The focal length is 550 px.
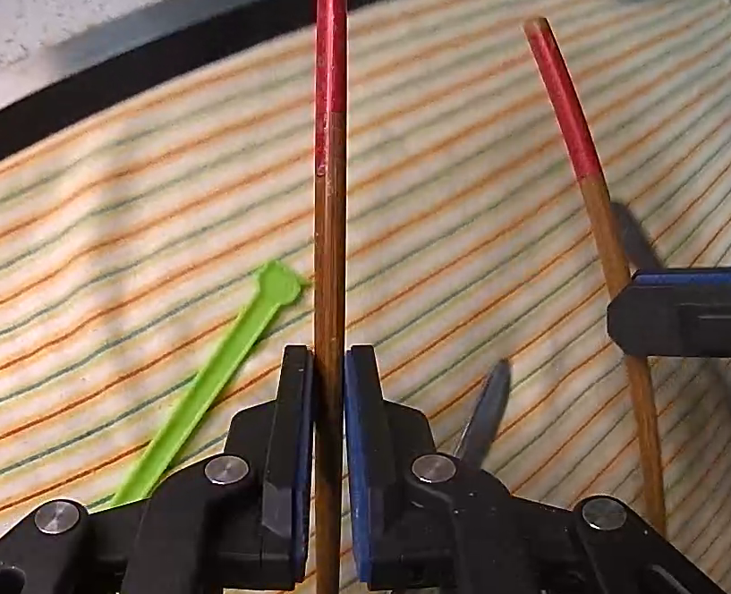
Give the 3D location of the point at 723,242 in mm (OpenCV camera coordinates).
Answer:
(160, -18, 208)

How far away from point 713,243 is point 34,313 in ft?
0.845

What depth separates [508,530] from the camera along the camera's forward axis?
0.071 meters

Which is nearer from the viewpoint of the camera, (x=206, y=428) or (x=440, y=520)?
(x=440, y=520)

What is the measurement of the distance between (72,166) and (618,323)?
164 millimetres

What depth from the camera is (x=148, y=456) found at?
13.8 cm

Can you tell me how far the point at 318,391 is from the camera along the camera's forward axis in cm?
11.6

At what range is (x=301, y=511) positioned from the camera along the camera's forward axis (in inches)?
3.10

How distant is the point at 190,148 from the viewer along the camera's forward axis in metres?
0.162

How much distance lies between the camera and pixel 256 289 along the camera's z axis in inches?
6.13

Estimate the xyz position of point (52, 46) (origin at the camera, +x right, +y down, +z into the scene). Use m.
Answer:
(-0.137, -0.106, 0.194)

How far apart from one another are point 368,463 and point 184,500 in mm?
29

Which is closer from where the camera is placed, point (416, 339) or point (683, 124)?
point (416, 339)

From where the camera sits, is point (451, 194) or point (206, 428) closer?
point (206, 428)

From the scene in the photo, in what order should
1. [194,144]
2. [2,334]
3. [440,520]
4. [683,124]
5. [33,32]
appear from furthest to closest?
1. [683,124]
2. [33,32]
3. [194,144]
4. [2,334]
5. [440,520]

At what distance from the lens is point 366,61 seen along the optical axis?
0.185 metres

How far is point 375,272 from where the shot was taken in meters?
0.167

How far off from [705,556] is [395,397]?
0.482 feet

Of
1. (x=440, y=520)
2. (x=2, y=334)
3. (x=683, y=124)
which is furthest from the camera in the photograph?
(x=683, y=124)

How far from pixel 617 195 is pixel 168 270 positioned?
166mm

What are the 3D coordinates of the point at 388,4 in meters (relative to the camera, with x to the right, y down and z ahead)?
(0.010, -0.113, 0.194)

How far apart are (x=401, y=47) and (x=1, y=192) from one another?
0.149 metres

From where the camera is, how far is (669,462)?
0.175 m
